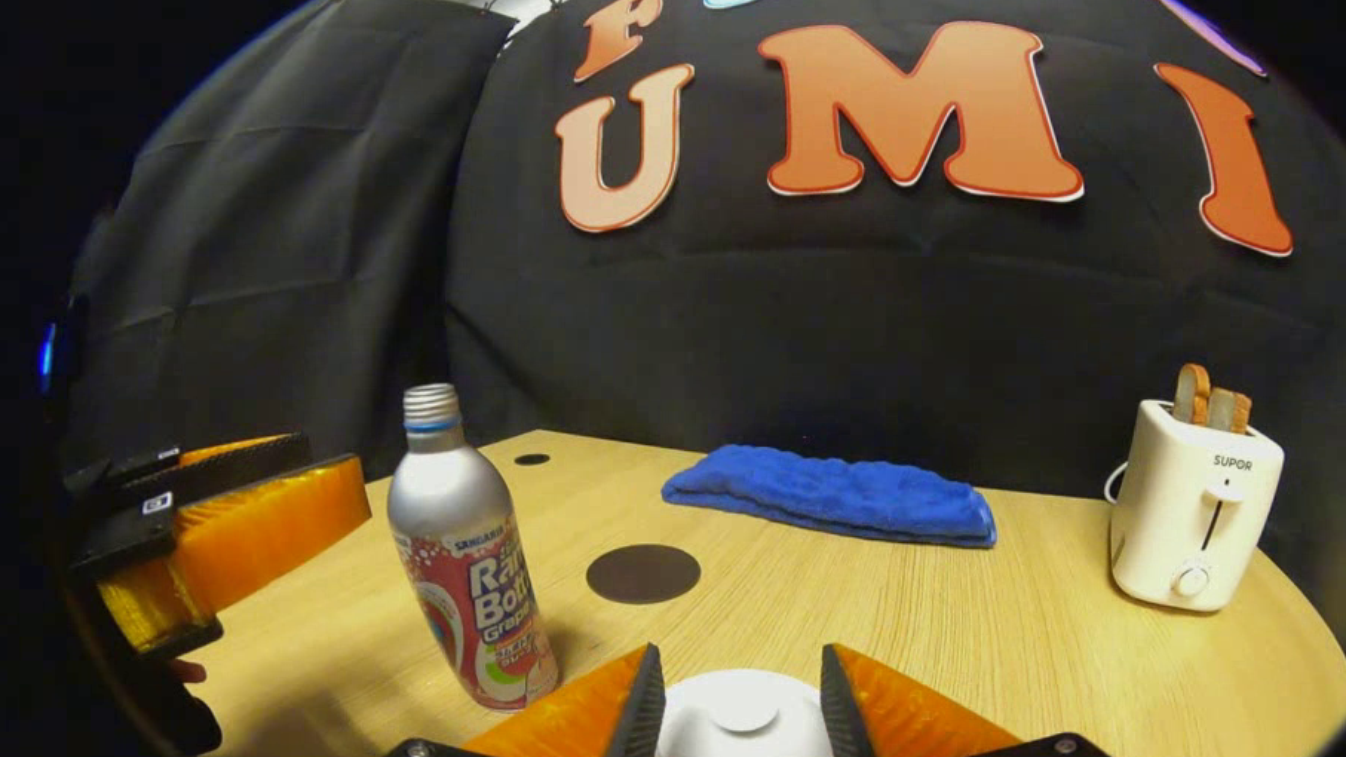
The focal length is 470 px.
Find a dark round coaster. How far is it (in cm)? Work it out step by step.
Position in the image: (641, 575)
Opposite edges: (586, 573), (701, 573)
Span in pixels = 701 − 586 = 115 px
True span ≈ 9.5 cm
Distance = focal length × true span / span in pixels = 470 × 9.5 / 115 = 38.8 cm
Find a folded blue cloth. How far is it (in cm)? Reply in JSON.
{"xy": [830, 492], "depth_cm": 48.2}
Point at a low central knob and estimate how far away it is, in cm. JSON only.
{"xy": [747, 711], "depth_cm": 15.0}
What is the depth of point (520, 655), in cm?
20.2
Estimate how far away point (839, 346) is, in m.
0.549
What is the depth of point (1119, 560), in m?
0.291
